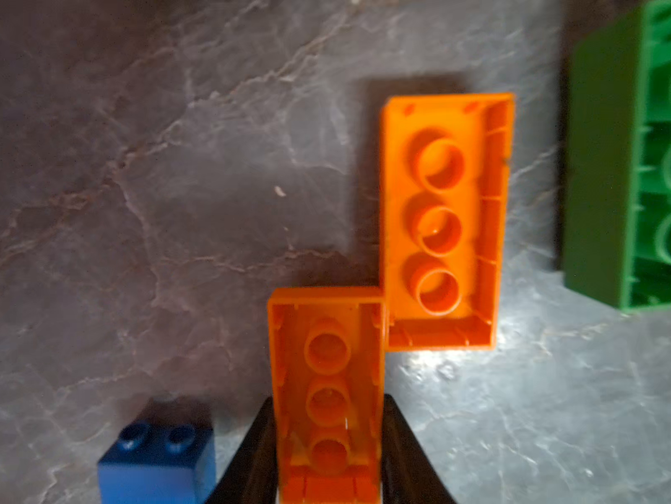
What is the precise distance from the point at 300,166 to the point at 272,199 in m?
0.013

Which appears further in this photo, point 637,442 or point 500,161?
point 637,442

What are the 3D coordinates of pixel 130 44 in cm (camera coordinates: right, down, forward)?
(-6.0, -5.7, 8.1)

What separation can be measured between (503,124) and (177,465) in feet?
0.444

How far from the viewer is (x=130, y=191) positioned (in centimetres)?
8.8

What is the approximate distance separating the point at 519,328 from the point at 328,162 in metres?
0.081

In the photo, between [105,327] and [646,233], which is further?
[105,327]

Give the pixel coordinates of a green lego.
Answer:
(669, 166)

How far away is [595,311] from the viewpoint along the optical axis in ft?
0.314

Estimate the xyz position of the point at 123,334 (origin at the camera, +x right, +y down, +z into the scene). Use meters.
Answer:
(-0.074, 0.027, 0.097)

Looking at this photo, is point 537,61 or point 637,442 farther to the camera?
point 637,442

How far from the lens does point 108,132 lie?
0.085 meters

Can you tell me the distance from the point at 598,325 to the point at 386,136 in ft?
0.304

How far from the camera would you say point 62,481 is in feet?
0.356

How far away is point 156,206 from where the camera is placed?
0.292 feet

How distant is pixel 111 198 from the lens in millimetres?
89

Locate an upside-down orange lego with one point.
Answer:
(326, 371)

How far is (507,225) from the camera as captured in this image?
9.1cm

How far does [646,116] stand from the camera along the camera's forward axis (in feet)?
0.231
